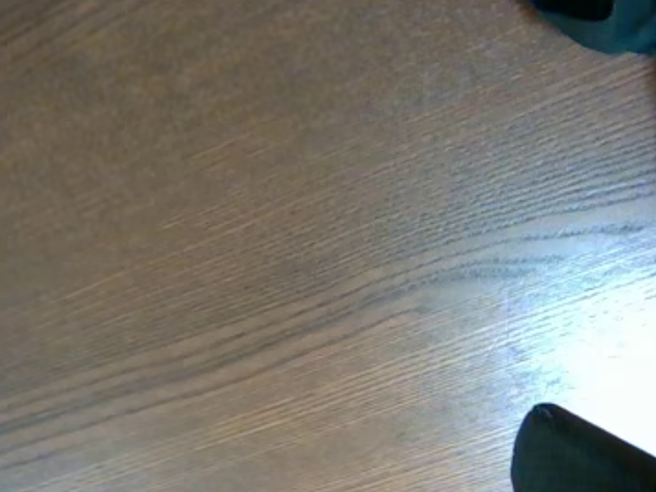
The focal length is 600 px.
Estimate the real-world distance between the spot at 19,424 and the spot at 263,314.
5.4 inches.
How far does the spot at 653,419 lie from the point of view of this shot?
11.9 inches.
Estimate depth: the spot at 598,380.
11.6 inches.
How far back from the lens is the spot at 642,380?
11.6 inches.
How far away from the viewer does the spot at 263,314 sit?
10.9 inches.
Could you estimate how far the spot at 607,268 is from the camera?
11.1 inches.
